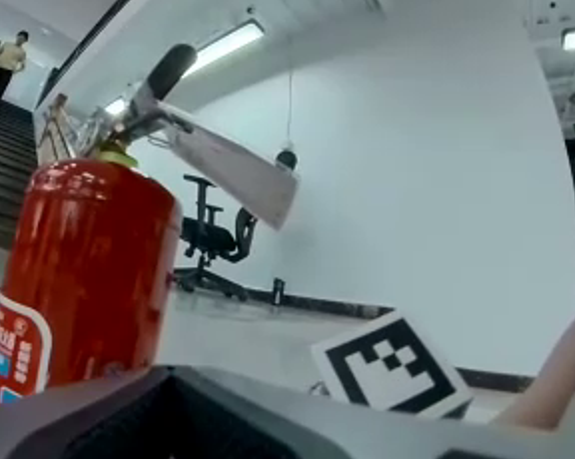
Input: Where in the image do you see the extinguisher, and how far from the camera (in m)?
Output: (88,268), 0.14 m
